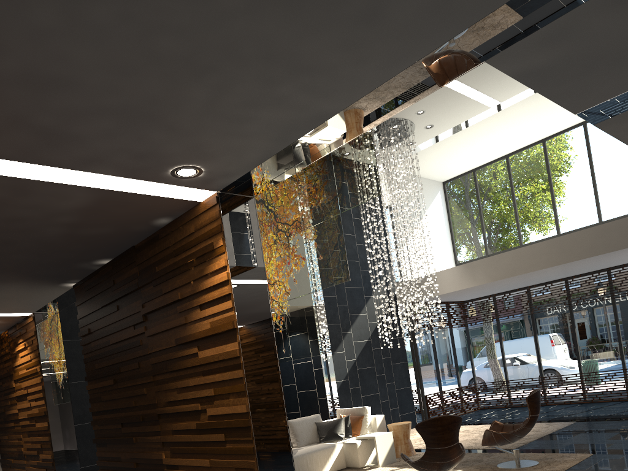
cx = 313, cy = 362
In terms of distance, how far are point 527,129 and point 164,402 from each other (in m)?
10.3

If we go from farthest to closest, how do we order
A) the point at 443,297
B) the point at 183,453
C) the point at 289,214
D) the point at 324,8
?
the point at 443,297
the point at 289,214
the point at 183,453
the point at 324,8

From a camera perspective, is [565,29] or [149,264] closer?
[565,29]

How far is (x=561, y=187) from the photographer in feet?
38.0

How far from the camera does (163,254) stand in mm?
4141

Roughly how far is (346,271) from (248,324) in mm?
1206

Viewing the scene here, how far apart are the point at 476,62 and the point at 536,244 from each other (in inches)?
320

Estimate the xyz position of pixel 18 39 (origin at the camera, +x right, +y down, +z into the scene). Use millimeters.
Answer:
(-1031, -1127, 1846)

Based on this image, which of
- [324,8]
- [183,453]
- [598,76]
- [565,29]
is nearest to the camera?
[324,8]

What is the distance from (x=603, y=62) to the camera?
8.52 feet

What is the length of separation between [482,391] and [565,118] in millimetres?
6331

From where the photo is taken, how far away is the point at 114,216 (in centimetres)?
372

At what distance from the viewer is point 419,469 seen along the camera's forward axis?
5.42m

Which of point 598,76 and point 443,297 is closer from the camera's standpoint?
point 598,76

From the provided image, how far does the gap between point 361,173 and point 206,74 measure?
7.14 ft

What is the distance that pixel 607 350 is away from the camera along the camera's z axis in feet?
36.8

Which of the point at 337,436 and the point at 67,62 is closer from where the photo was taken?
the point at 67,62

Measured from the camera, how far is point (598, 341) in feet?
37.2

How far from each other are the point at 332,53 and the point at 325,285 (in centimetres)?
249

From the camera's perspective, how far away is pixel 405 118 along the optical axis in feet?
32.0

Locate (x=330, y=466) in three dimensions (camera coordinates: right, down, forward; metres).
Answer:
(0.25, 1.52, 7.76)

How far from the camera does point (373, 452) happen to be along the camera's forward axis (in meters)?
8.03

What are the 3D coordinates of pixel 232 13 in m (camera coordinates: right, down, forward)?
(-0.29, -1.24, 1.88)
